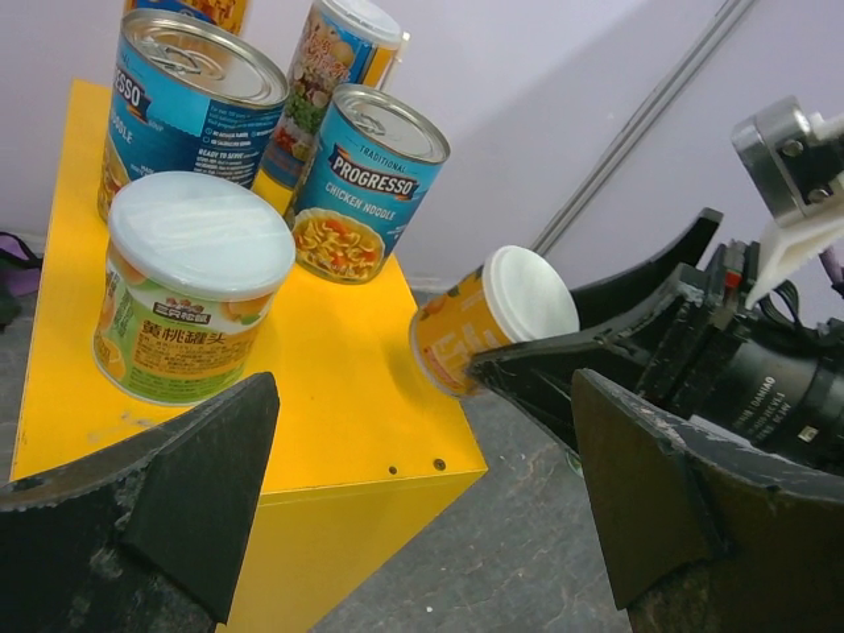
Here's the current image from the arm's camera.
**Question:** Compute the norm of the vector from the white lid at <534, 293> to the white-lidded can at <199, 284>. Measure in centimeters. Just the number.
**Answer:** 16.2

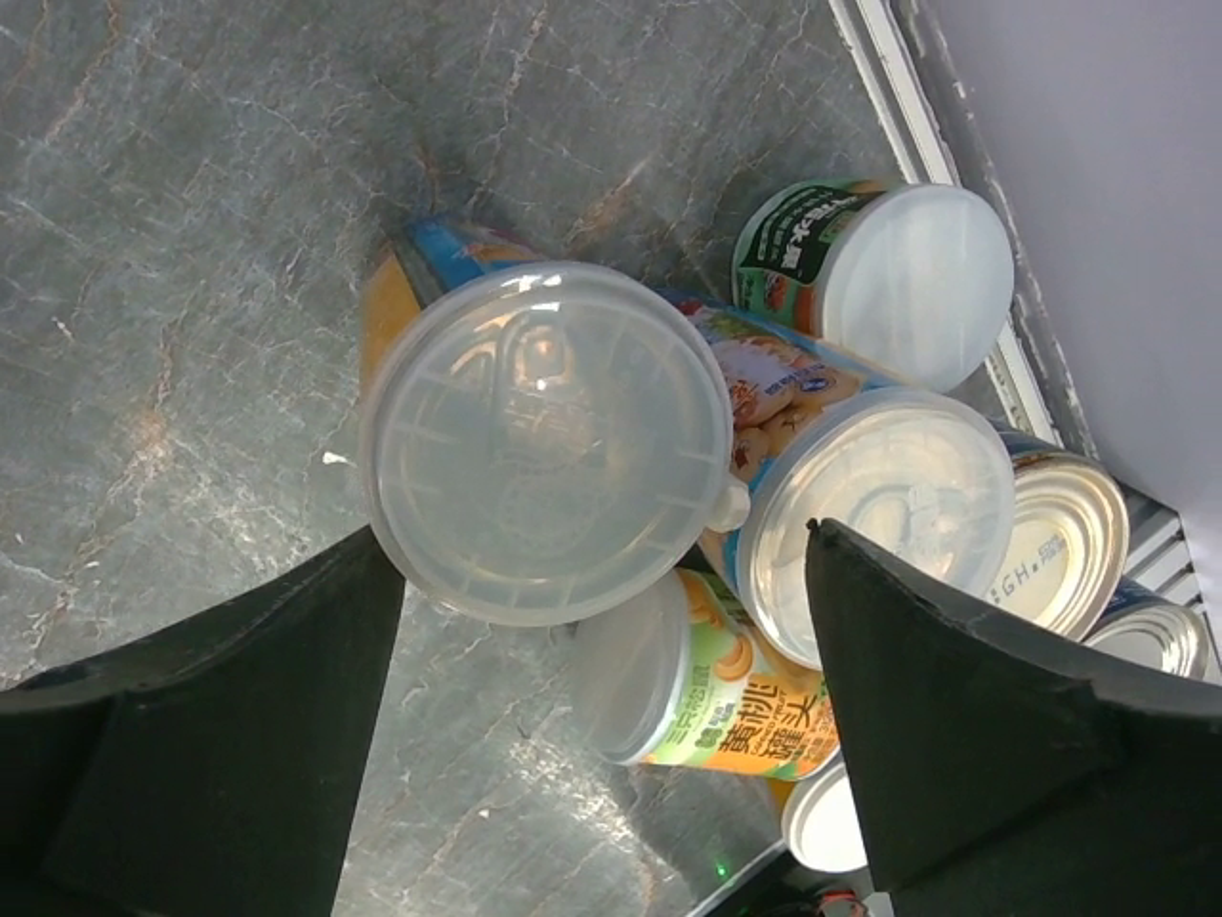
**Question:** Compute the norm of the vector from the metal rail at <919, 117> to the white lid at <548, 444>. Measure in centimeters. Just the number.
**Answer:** 29.3

